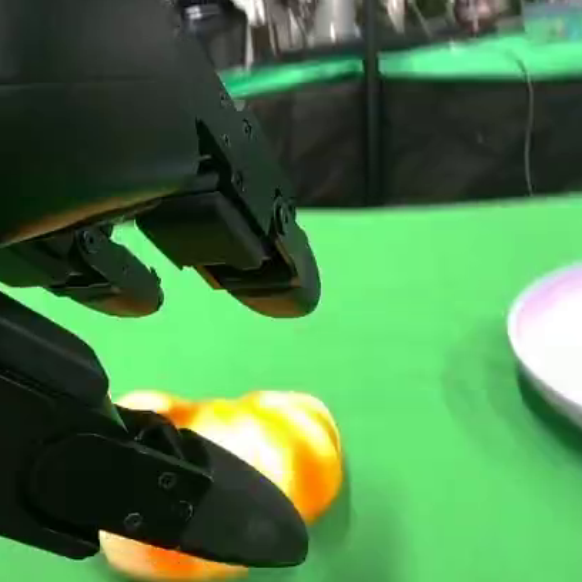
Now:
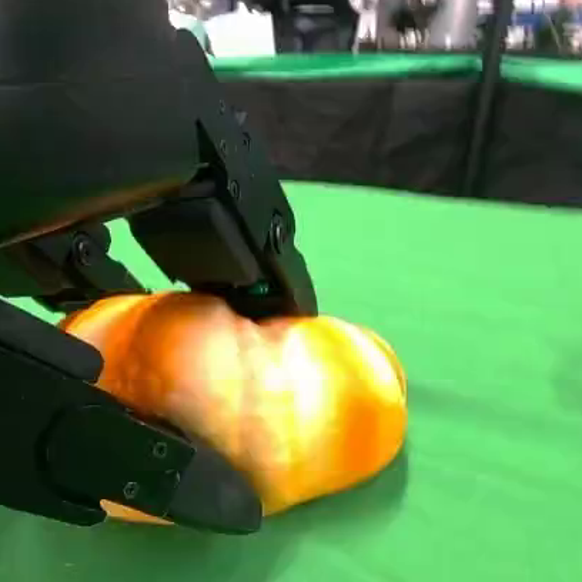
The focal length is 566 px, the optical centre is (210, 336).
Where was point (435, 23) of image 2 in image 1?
[317, 18]
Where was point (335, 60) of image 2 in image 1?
[233, 77]
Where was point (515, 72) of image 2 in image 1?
[392, 66]
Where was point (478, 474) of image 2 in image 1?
[393, 470]
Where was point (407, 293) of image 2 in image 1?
[330, 322]
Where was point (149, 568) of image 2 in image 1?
out of view
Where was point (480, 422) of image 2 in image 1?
[392, 429]
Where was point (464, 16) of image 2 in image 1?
[341, 6]
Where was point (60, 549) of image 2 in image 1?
out of view
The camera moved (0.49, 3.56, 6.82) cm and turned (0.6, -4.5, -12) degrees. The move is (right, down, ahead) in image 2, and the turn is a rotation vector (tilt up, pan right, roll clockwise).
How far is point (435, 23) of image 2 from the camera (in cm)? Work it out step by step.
Same point in image 1: (317, 18)
Lens distortion: too large to triangulate
Depth by eye ≈ 141.9 cm
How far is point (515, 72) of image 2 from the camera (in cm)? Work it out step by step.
Same point in image 1: (392, 66)
Lens distortion: too large to triangulate
Depth by eye ≈ 76.6 cm
